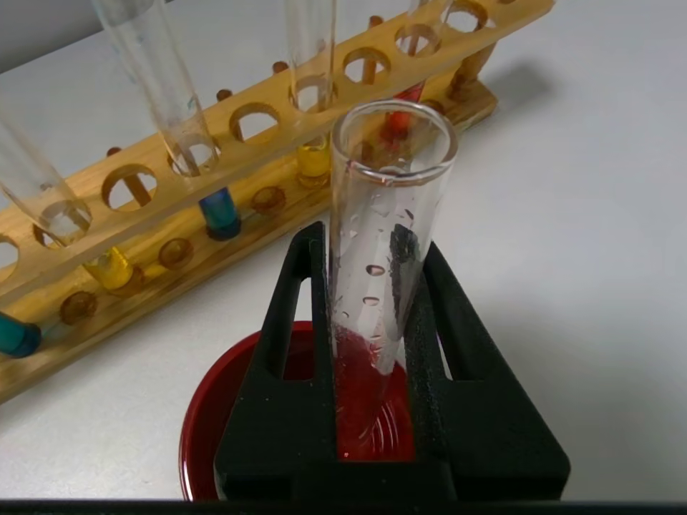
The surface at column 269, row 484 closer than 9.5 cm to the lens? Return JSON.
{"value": true}
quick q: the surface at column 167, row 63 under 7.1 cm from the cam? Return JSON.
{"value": false}
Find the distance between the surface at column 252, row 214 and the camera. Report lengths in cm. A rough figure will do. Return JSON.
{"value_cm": 26}
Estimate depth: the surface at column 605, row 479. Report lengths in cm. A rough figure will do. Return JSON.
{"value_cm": 23}
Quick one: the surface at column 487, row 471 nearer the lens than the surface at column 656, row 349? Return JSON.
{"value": true}
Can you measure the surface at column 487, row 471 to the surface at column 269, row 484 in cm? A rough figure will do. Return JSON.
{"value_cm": 3}
